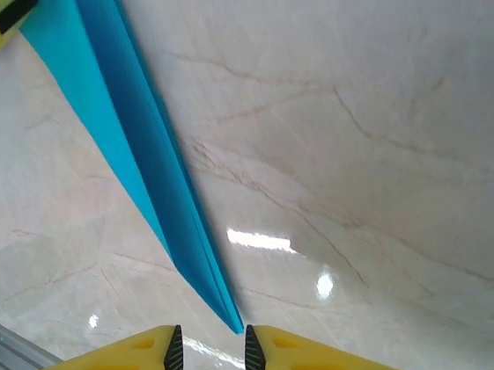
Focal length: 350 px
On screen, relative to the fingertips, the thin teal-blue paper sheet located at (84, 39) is higher.
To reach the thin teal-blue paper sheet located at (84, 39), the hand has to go left.
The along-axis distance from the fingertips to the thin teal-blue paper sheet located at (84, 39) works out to 84 mm.
